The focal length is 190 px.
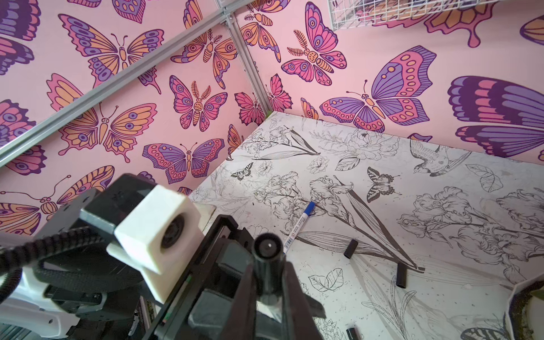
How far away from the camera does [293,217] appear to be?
479mm

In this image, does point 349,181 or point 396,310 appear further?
point 349,181

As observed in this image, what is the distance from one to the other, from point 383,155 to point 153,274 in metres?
0.53

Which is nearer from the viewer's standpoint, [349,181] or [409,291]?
[409,291]

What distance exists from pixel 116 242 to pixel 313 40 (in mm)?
597

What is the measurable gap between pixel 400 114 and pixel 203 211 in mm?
613

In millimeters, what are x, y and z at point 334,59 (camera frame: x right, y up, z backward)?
(183, 270, -518)

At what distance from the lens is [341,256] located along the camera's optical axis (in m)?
0.38

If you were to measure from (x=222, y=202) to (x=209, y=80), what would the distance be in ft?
1.39

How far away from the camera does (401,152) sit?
0.47 m

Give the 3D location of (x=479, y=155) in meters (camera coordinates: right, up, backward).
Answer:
(0.441, 0.019, -0.396)

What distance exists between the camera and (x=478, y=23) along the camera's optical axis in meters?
0.30

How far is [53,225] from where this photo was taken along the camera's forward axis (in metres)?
0.16

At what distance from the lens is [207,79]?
2.318 ft

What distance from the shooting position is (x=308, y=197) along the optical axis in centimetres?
49.8

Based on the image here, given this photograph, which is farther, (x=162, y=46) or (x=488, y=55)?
(x=162, y=46)

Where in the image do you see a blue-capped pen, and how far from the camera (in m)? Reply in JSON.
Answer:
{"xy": [300, 223], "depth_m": 0.446}

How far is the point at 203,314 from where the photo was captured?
4.79 inches
